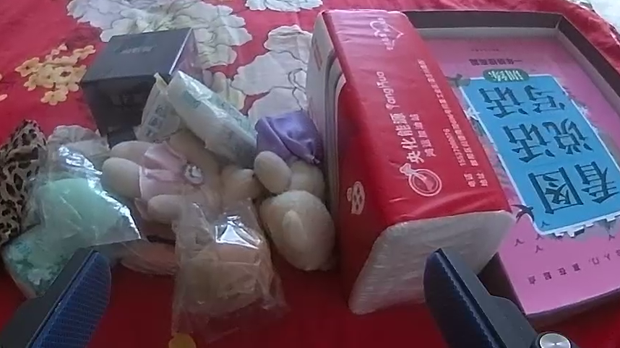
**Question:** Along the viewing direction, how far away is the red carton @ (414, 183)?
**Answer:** I'd estimate 195 millimetres.

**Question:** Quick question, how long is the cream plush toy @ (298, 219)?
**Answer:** It's 60 millimetres long.

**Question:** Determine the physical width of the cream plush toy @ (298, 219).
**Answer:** 36 millimetres wide.

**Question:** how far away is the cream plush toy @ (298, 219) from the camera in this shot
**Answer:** The depth is 224 millimetres.

